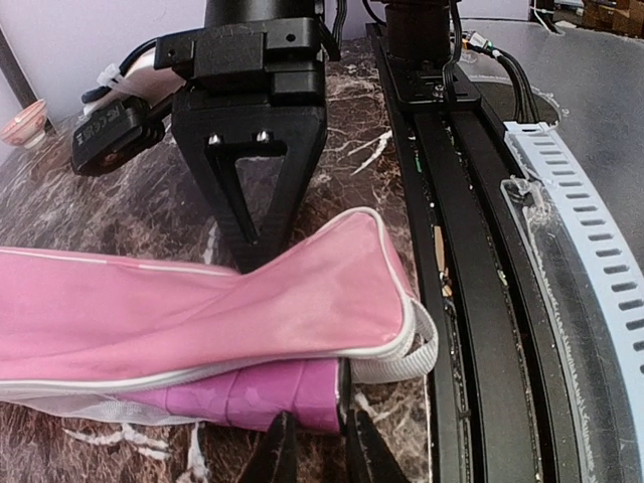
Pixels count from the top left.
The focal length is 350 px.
| the point at 237,457 depth value | 11.8 cm. |
| depth of the point at 128,67 | 13.6 cm. |
| nearer to lens (the point at 211,218 / the point at 286,46) | The point at 286,46. |
| sensor-to-point at 516,345 distance | 12.7 cm. |
| d(the point at 286,46, the point at 377,183) | 11.6 cm. |
| the point at 377,183 distance to camera | 20.7 cm. |
| the point at 509,214 range from camera | 16.9 cm. |
